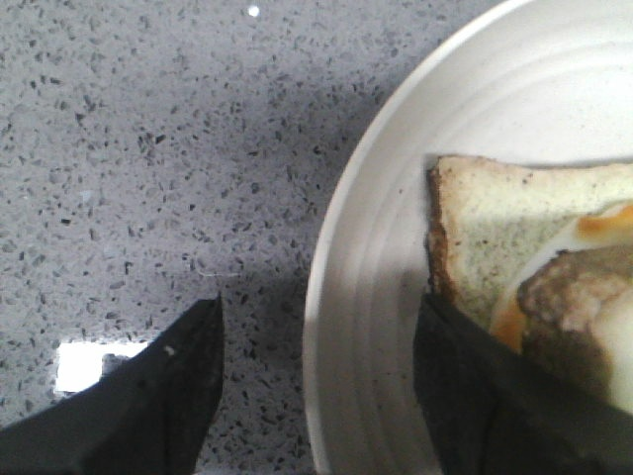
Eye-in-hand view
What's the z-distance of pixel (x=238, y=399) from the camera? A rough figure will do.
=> 13 cm
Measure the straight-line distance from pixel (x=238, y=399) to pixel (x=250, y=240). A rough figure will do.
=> 4 cm
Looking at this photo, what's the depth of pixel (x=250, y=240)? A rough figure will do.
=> 14 cm
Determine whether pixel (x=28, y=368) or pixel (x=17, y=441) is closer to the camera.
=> Pixel (x=17, y=441)
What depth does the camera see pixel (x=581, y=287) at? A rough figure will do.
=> 8 cm
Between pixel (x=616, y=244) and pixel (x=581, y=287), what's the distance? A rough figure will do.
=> 5 cm
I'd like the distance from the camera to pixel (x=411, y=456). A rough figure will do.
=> 13 cm
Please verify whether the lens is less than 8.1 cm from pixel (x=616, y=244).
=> No
